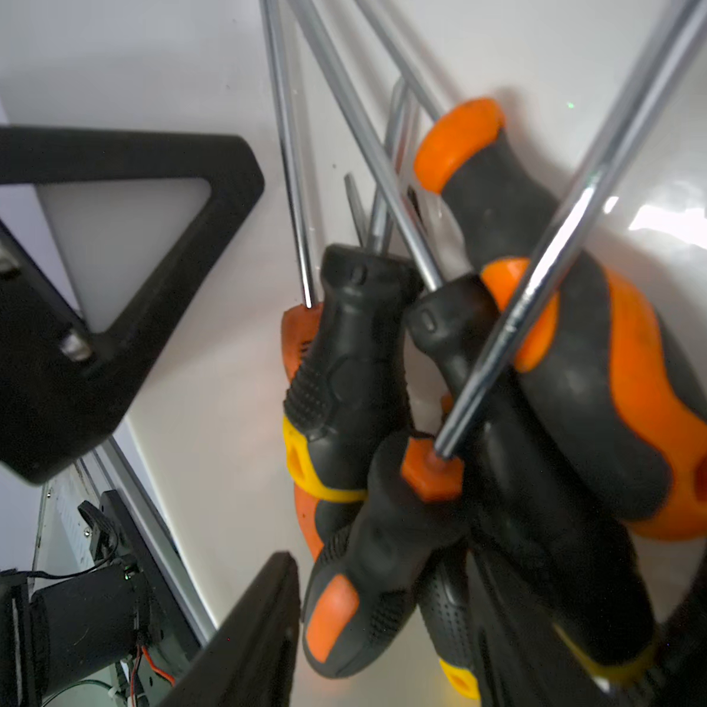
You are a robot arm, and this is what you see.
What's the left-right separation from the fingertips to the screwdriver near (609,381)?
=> Best guess: 3.6cm right.
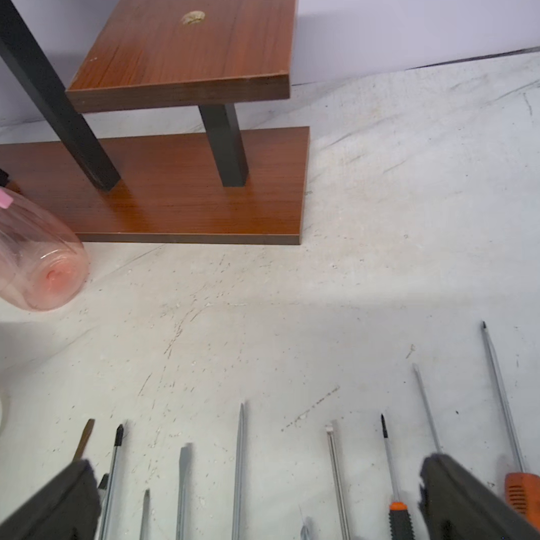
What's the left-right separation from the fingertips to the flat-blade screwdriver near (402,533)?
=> Best guess: 8.7cm right.
